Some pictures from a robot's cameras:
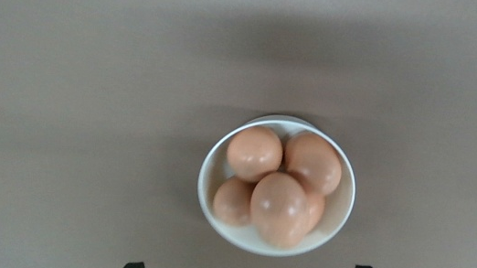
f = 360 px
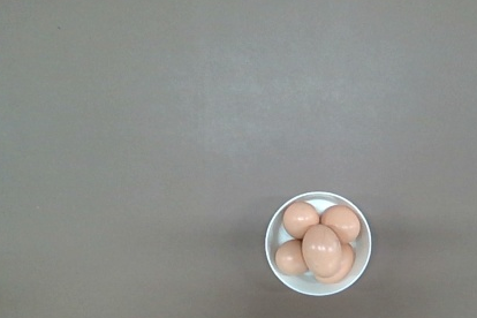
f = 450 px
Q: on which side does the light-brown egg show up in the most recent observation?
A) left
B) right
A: B
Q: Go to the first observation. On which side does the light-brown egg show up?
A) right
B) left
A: A
